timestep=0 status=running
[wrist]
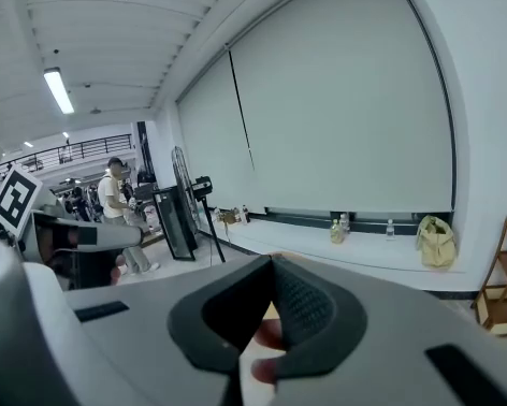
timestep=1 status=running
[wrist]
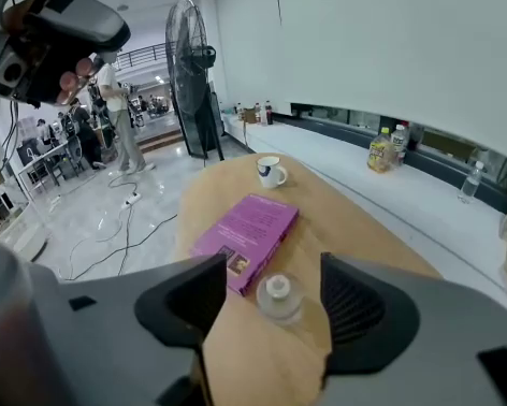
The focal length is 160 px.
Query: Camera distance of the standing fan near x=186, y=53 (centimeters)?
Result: 74.8 cm.
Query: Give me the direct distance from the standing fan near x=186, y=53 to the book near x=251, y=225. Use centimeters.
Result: 112.9 cm.
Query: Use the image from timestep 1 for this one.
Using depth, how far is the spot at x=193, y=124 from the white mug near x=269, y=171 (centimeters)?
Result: 178.9 cm.
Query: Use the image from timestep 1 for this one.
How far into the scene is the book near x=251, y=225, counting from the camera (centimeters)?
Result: 39.1 cm.
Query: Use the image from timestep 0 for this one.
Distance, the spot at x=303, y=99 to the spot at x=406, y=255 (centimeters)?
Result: 140.0 cm.
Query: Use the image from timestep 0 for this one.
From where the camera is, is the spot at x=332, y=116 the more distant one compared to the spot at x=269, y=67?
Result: No.
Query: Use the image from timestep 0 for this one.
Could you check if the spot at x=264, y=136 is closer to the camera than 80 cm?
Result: No.
